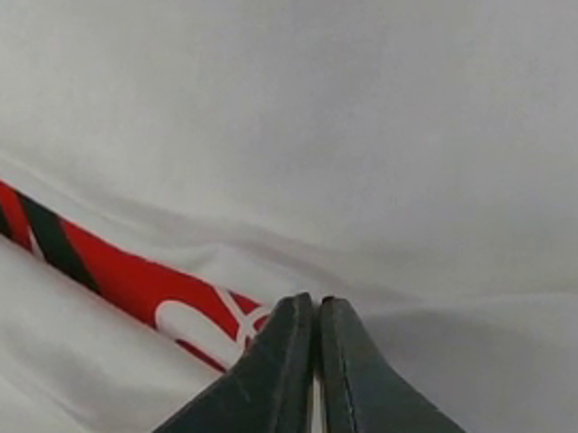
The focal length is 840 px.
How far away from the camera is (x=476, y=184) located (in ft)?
0.478

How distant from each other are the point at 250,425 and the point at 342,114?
0.252 ft

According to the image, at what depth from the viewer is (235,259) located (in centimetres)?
16.8

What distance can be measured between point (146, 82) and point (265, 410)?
90 millimetres

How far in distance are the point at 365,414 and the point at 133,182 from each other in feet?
0.309

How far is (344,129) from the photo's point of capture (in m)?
0.153

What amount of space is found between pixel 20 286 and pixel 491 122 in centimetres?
10.2

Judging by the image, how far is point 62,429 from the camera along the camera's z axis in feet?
0.602

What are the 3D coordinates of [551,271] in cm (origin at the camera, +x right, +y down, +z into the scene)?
(4.7, 1.0, 14.8)

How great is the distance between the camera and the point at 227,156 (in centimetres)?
16.2

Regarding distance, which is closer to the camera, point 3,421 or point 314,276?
point 314,276

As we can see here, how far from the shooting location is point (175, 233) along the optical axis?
17.1 cm

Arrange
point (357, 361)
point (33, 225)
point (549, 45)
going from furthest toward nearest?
point (33, 225)
point (549, 45)
point (357, 361)

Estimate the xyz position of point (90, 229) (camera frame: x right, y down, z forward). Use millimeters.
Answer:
(-41, 3, 177)

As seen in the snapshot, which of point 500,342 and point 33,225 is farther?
point 33,225

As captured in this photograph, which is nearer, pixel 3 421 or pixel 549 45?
pixel 549 45

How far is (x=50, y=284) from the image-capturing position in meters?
0.177

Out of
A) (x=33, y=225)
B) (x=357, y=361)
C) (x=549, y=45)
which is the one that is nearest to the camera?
(x=357, y=361)

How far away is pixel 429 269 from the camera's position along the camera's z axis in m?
0.154

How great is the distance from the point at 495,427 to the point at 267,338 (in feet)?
0.201

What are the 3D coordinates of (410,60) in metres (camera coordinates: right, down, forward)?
(0.021, -0.027, 0.145)

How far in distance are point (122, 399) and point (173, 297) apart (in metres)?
0.023

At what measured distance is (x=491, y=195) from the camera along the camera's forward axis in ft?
0.477
